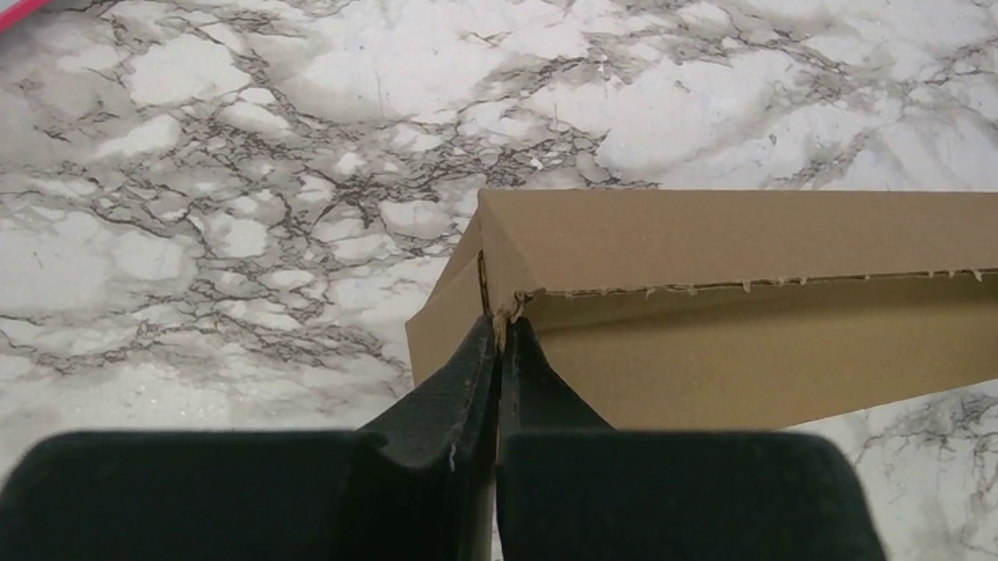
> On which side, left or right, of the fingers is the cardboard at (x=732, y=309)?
Right.
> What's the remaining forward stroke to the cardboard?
Roughly 3.1 cm.
